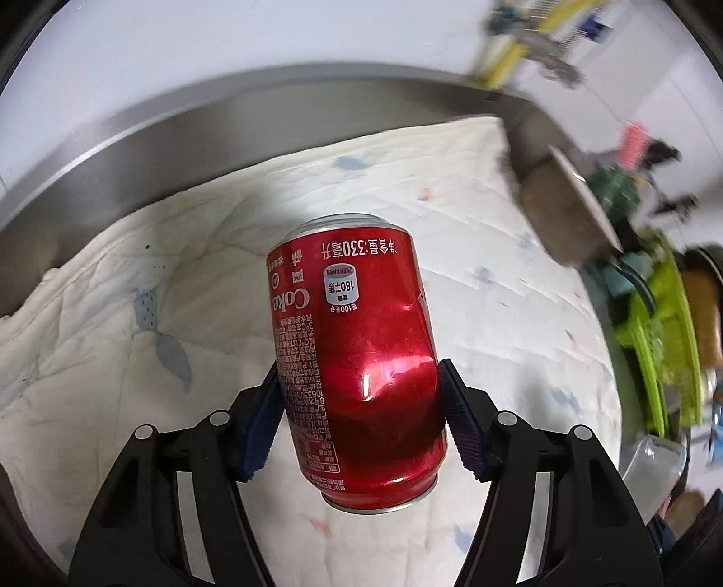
**Question:** Checking: how far is the white quilted cloth located at (x=136, y=325) from the dented red Coke can located at (x=357, y=357), in cm? Roughly is fine.
**Answer:** 15

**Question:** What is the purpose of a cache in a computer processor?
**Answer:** It stores frequently used data close to the processor so that the data can be accessed more quickly.

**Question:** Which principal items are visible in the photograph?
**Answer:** Can, gripper, cloth, pot, green rack

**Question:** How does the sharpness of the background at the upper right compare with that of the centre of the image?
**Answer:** Noticeably blurrier

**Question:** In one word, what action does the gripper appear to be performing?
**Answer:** Grasping

